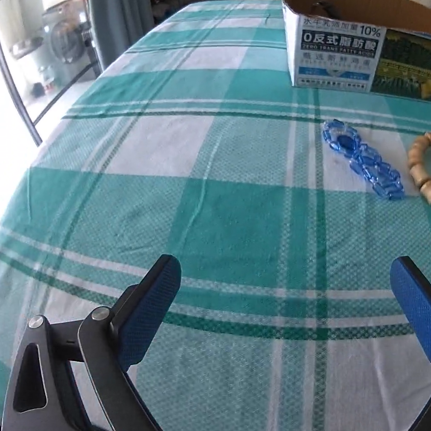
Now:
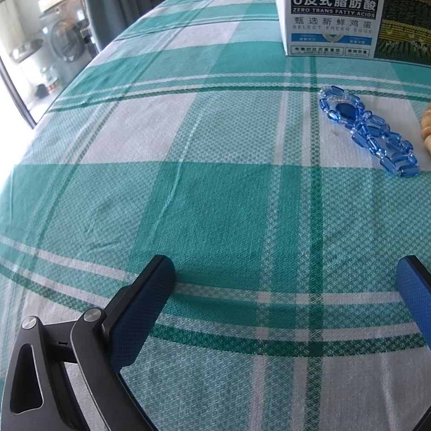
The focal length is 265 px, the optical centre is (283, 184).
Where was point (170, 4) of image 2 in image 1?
[178, 20]
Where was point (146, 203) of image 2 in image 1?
[175, 213]
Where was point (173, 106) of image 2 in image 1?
[192, 127]
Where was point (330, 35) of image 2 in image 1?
[333, 70]
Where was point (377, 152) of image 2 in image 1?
[370, 179]
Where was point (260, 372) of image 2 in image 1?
[278, 353]
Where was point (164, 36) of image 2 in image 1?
[177, 54]
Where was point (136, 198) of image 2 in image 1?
[165, 208]
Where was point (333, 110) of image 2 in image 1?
[334, 141]
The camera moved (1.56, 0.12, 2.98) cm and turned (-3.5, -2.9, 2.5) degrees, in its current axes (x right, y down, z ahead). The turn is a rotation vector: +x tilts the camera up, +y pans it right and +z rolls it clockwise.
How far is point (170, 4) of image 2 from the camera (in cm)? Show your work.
Match in image 1: (178, 20)
Lens distortion: too large to triangulate
Depth ≈ 41.4 cm
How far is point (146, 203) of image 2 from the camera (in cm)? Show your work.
Match in image 1: (175, 213)
Lens distortion: too large to triangulate
Depth ≈ 13.1 cm
